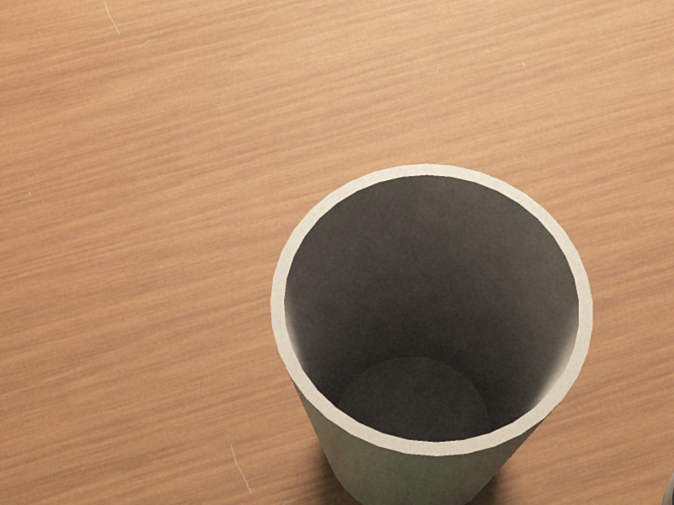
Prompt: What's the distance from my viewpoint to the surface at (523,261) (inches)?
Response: 12.0 inches from the camera.

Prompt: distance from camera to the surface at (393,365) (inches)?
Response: 14.3 inches.

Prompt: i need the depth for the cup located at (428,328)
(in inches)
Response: 13.8 inches.

